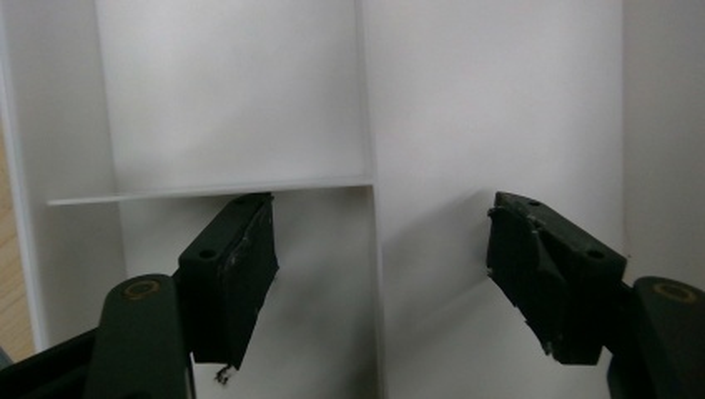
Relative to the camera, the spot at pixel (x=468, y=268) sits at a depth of 110mm.
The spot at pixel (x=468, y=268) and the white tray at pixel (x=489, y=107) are 49mm apart.
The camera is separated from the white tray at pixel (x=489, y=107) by 106mm.
